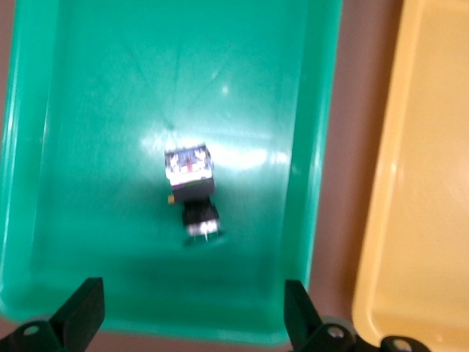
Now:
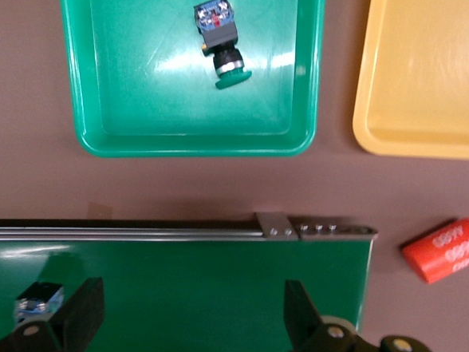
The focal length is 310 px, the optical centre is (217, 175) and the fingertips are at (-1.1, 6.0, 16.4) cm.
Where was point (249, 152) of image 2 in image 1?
[216, 335]
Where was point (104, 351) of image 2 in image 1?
out of view
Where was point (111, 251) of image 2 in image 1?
out of view
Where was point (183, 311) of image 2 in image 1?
out of view
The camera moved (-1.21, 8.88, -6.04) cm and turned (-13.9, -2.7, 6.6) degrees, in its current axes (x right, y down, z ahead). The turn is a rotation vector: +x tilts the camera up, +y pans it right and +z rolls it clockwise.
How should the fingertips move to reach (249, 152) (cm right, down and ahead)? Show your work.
In image 1: (216, 335)
Lens distortion: small
Corrected for the turn = (216, 335) rotated by (13.9, 2.7, -6.6) degrees = (243, 248)
Disparity in y = 248 - 152 = 96 px
Pixels from centre = 248 - 175 = 73 px
Depth = (focal length × move down - pixels from centre × move ahead) / disparity = (310 × 8.88 - 73 × (-6.04)) / 96 = (2752.8 - (-440.92)) / 96 = 3193.72 / 96 = 33.3 cm
Right of the camera = (x - centre x) × depth / focal length = (249 - 217) × 33.3 / 310 = 3.4 cm
Down from the camera = (y - centre y) × depth / focal length = (152 - 175) × 33.3 / 310 = -2.5 cm
From the fingertips = (right, down, depth) - fingertips = (3.4, -2.5, 33.3) - (-1.1, 6.0, 16.4) = (4.5, -8.5, 16.9) cm
Would the fingertips close on that exact spot? no
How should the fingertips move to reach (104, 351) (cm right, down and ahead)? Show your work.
In image 1: out of view, so can't triangulate
Depth ≈ 33.5 cm
Right of the camera ≈ -12.4 cm
Down from the camera ≈ 19.3 cm
From the fingertips = (right, down, depth) - fingertips = (-12.4, 19.3, 33.5) - (-1.1, 6.0, 16.4) = (-11.3, 13.3, 17.1) cm
Would the fingertips close on that exact spot? no
